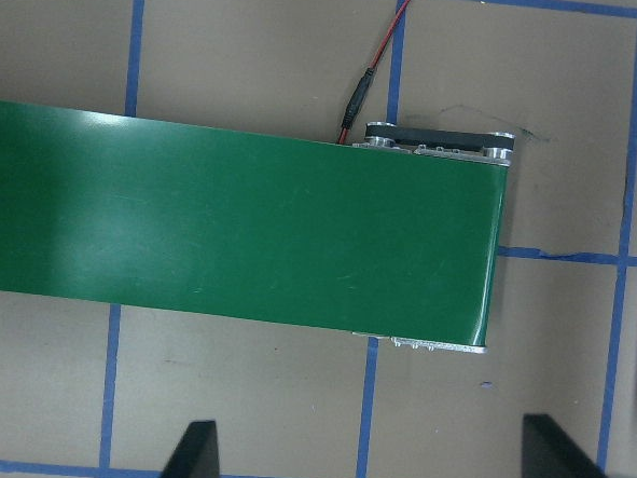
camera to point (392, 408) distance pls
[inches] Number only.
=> 18.9
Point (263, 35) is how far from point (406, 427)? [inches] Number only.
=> 15.6
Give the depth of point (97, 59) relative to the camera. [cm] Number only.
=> 46.2
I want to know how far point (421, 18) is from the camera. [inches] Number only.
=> 18.3
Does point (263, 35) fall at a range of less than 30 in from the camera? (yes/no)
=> yes
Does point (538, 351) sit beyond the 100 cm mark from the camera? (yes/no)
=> no
